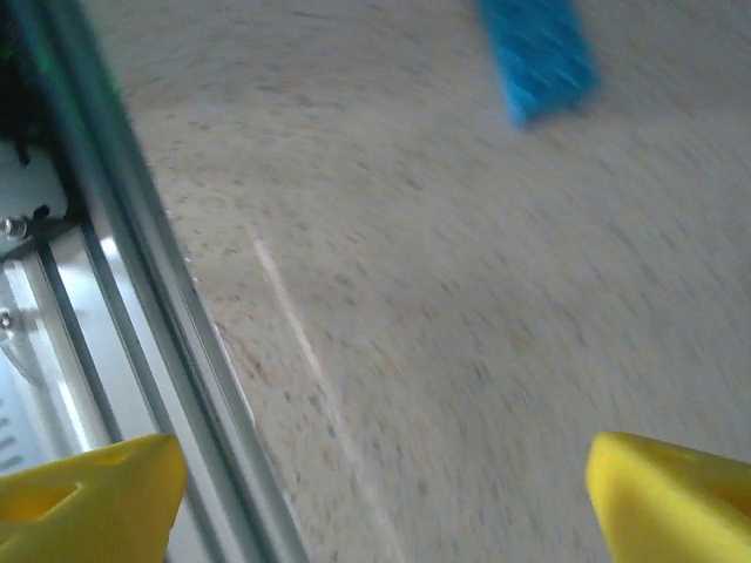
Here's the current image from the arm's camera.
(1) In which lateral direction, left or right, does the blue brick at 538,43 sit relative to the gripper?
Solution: right
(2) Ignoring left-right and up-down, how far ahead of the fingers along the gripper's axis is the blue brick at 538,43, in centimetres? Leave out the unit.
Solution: 13.3
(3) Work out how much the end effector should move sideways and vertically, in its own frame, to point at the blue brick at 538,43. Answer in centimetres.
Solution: 6.1 to the right; 7.8 up
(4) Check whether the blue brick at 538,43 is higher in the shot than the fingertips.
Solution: yes
